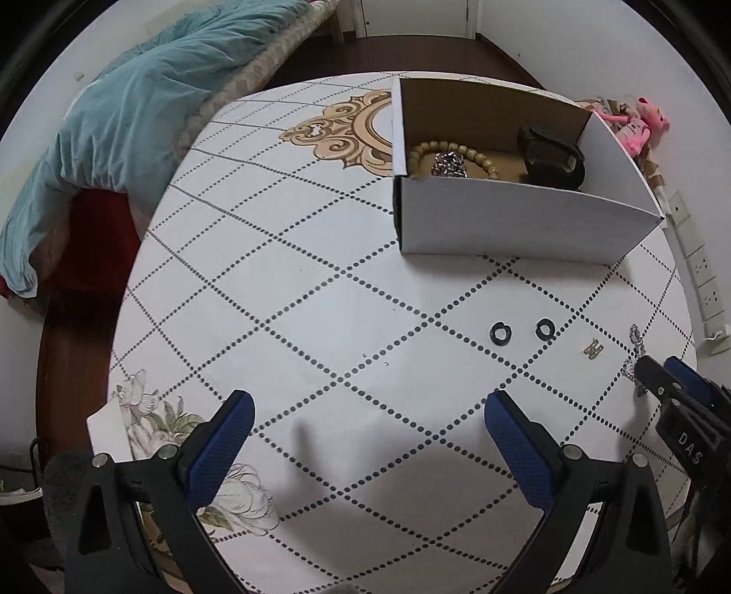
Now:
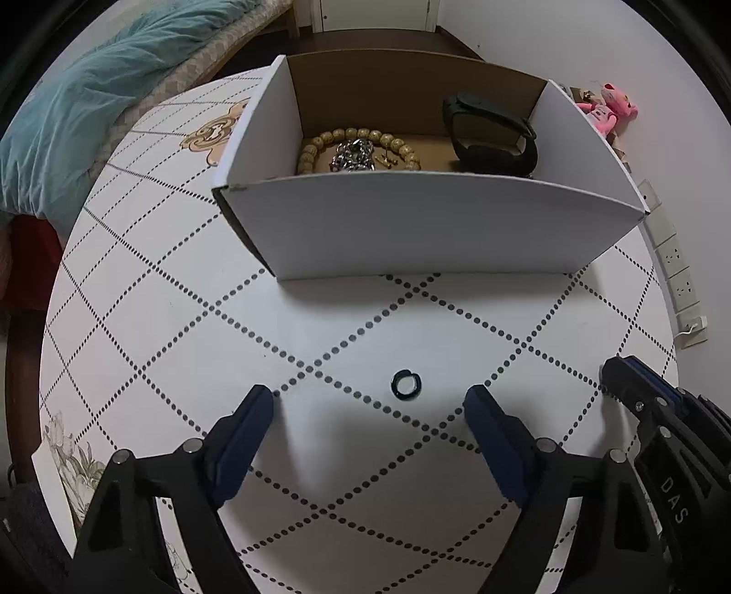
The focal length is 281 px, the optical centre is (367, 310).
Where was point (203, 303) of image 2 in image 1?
[335, 267]
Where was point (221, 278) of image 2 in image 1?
[348, 250]
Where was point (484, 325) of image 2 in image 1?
[551, 296]
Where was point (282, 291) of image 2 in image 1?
[405, 261]
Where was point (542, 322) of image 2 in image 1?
[590, 299]
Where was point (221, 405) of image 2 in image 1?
[352, 349]
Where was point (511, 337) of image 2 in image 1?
[568, 306]
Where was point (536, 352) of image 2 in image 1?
[586, 319]
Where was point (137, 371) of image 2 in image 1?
[259, 324]
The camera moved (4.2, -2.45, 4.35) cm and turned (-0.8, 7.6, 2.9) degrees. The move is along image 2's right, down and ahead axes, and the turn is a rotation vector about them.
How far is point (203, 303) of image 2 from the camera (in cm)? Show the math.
Match in image 1: (335, 267)
Lens distortion: too large to triangulate
Depth ≈ 13.4 cm
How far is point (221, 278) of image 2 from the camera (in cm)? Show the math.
Match in image 1: (348, 250)
Lens distortion: too large to triangulate
Depth ≈ 13.9 cm
